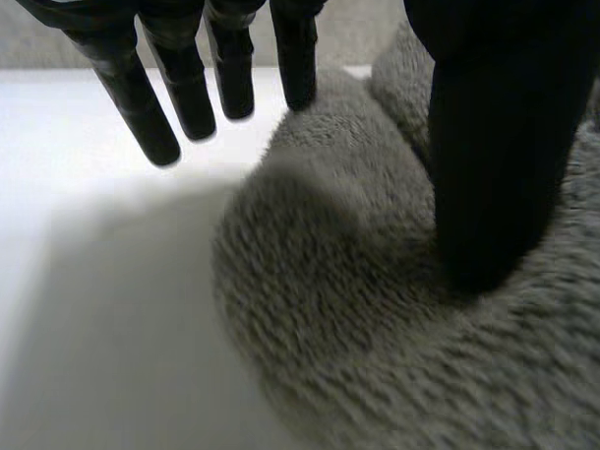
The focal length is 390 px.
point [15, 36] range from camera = 533 mm
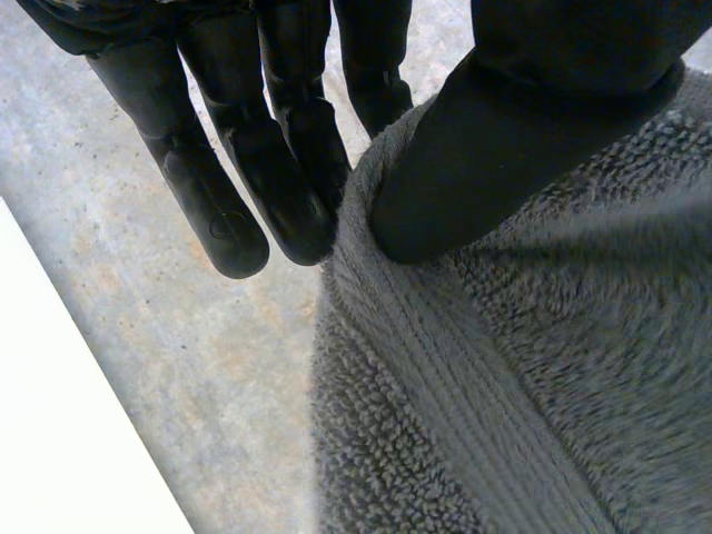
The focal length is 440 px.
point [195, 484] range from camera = 658 mm
